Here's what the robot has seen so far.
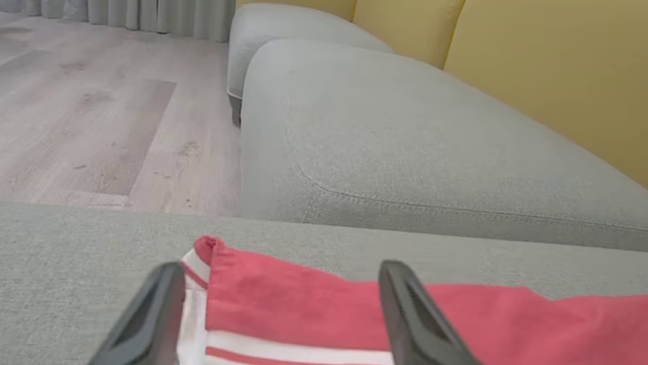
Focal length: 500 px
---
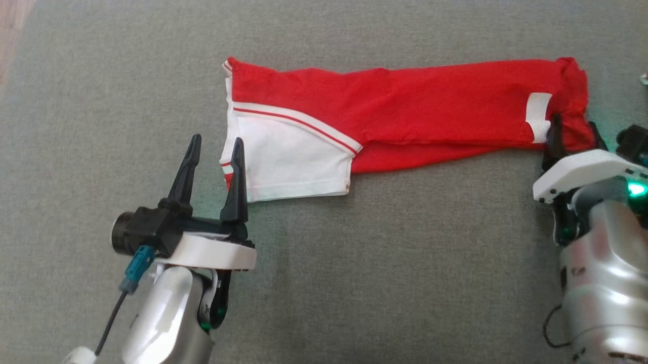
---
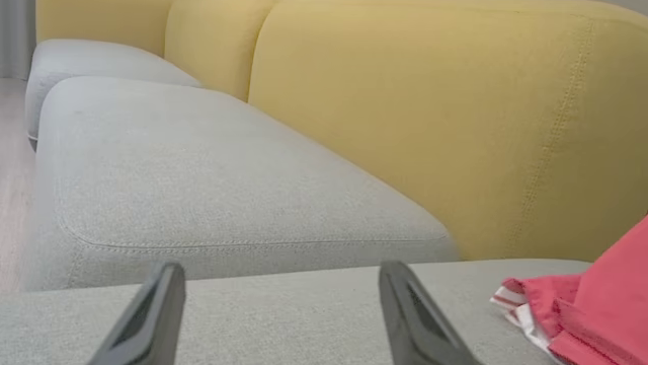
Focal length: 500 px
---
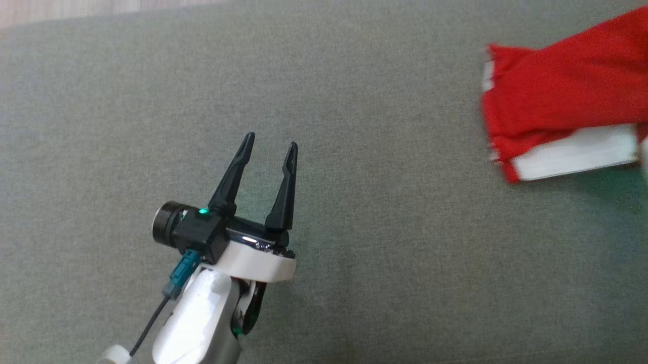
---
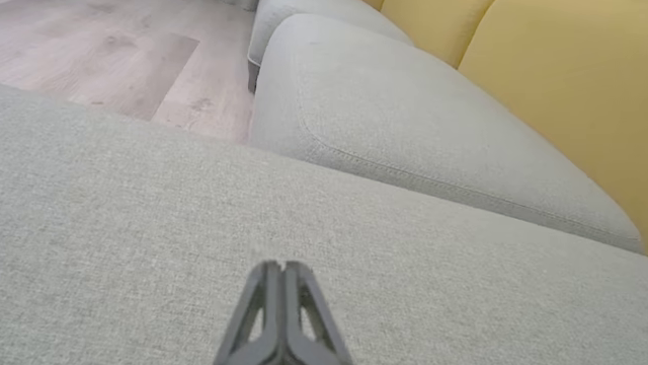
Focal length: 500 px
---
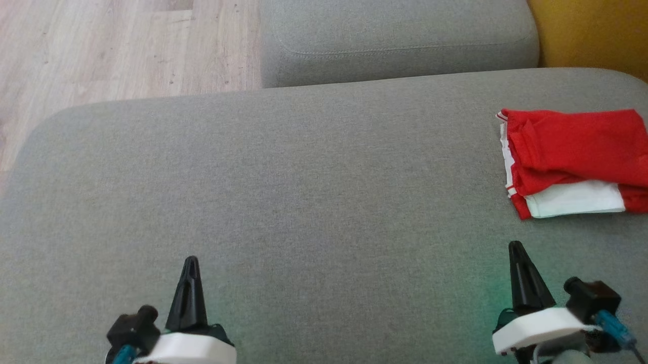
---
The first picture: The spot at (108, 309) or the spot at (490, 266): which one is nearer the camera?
spot at (108, 309)
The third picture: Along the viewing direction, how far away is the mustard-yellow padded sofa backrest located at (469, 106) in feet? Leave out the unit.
2.6
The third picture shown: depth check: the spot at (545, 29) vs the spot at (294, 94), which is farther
spot at (294, 94)
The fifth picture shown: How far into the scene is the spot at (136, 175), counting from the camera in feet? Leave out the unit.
1.0
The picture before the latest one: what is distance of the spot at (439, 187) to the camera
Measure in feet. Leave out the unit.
2.2
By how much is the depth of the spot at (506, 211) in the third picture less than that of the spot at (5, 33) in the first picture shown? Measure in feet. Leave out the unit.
5.9
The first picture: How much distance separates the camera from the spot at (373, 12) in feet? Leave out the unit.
7.7
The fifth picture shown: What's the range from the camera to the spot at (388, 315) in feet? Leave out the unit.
0.8
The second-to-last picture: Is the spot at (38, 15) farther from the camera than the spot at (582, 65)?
yes
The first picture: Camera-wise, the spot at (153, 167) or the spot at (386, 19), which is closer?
spot at (153, 167)
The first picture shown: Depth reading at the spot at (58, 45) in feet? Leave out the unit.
8.2
